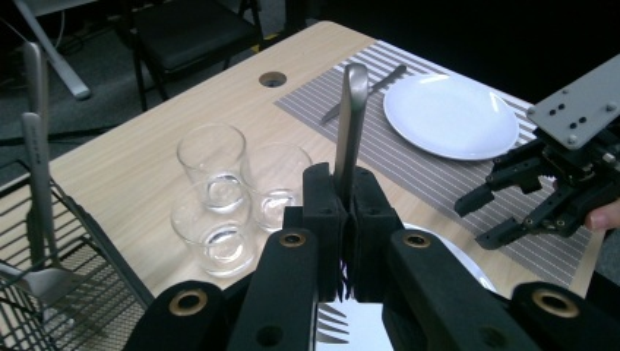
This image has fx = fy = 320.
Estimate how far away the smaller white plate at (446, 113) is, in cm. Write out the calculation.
Actual span ≈ 20.0 cm
Opposite edges: (386, 95), (517, 138)
Span in the image = √((517 − 386)² + (138 − 95)²) = 138 px
Distance = focal length × actual span / span in the image = 320 × 20.0 / 138 = 46.4 cm
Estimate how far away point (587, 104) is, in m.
0.25
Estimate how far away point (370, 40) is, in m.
0.66
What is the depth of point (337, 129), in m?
0.49
